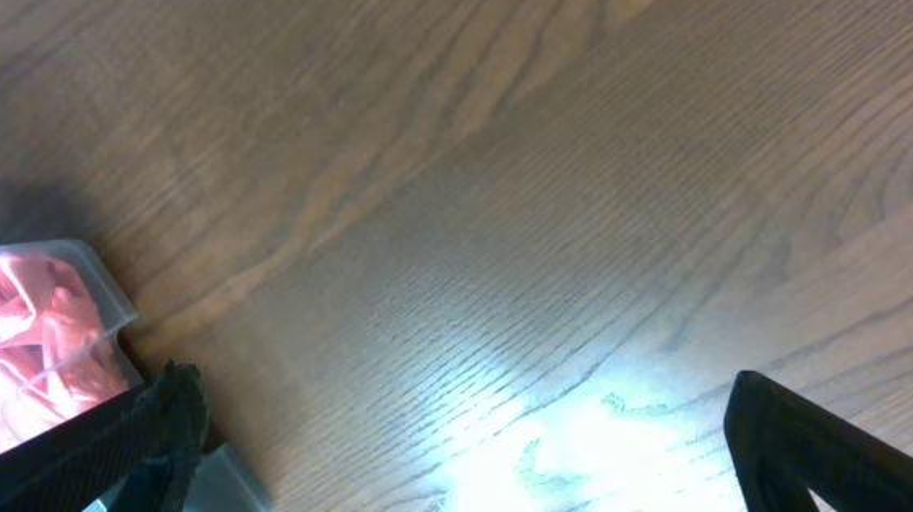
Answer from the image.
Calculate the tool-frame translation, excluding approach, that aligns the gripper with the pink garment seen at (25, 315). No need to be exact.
It's 9in left and 4in down in the gripper's frame.
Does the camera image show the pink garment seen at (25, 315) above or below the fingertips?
In the camera image, the pink garment seen at (25, 315) is above the fingertips.
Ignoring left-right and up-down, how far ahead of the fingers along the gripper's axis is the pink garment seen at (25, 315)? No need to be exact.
6in from the fingertips.
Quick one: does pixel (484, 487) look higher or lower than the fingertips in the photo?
In the photo, pixel (484, 487) appears lower than the fingertips.
